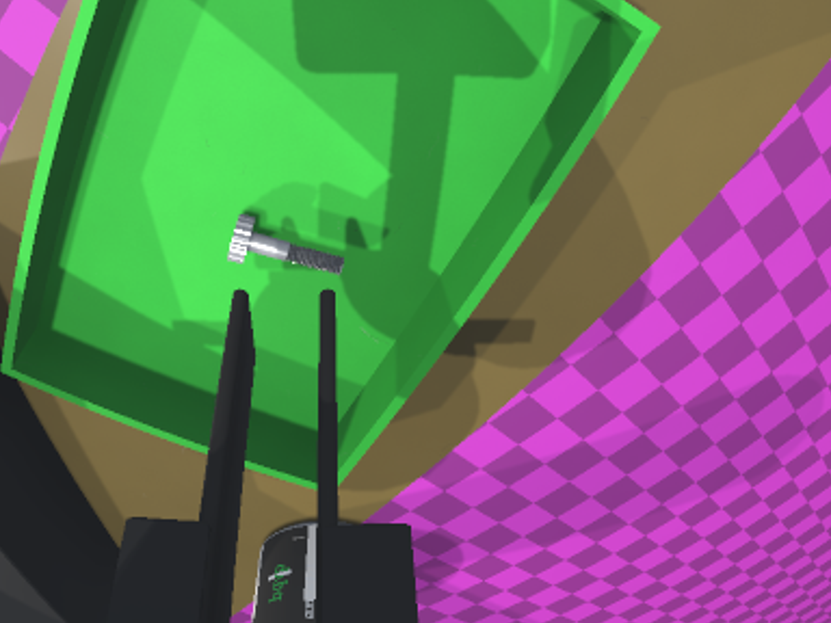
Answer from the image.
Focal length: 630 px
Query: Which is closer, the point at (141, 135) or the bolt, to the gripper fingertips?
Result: It's the bolt that's closer.
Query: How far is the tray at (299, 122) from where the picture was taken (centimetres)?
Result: Close to 17.5 cm.
